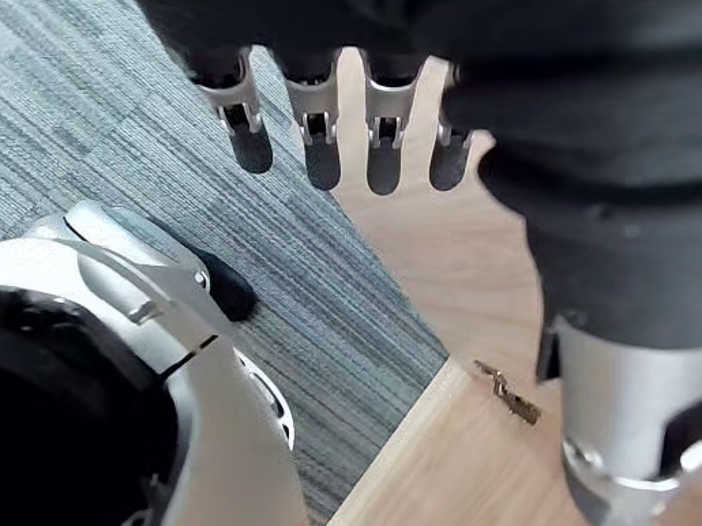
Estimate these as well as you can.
Prompt: From this vantage point, how far off is the carpet at (x=66, y=97), in mm? Tell me briefly.
Response: Approximately 556 mm.

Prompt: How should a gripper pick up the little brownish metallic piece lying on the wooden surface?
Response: With a gentle fingertip pinch

Prompt: Camera distance of the point at (x=382, y=522), in mm? Tell me briefly.
Response: 585 mm from the camera.

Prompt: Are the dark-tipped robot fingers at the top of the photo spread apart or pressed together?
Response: Spread apart

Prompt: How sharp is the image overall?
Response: The image is somewhat soft and blurry, with little fine detail.

